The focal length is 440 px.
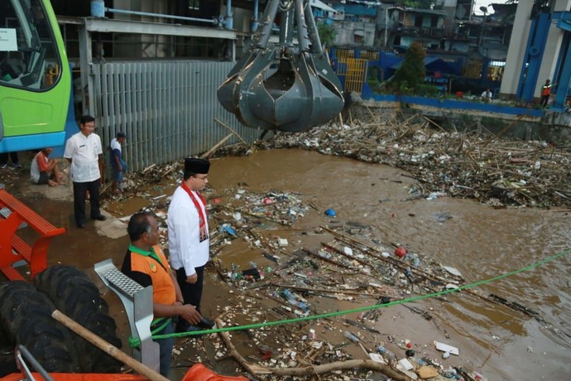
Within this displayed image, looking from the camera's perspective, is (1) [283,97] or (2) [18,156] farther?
(2) [18,156]

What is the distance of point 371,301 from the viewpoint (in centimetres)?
590

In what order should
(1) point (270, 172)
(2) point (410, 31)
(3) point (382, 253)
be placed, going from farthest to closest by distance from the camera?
1. (2) point (410, 31)
2. (1) point (270, 172)
3. (3) point (382, 253)

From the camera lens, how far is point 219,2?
15.7m

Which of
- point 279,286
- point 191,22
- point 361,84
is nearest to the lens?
point 279,286

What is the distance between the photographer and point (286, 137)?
1513cm

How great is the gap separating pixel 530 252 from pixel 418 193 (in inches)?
127

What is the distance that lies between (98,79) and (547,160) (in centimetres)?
1234

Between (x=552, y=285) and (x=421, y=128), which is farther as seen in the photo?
(x=421, y=128)

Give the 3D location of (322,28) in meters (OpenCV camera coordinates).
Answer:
(2.11, -9.26, 24.93)

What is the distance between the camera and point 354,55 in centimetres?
2527

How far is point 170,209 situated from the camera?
3916 mm

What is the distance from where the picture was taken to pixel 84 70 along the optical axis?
28.6 ft

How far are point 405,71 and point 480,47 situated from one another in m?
15.2

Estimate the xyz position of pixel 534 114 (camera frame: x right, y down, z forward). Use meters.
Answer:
(10.12, -3.08, 17.77)

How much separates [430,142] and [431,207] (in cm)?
584

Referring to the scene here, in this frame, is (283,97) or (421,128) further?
(421,128)

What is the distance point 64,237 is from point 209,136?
6.55 meters

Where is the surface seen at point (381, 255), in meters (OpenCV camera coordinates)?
(1.58, 1.07, 7.20)

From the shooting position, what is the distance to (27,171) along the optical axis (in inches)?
356

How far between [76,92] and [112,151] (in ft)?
7.48

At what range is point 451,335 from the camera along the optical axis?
5.41m

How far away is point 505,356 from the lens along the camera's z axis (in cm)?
512
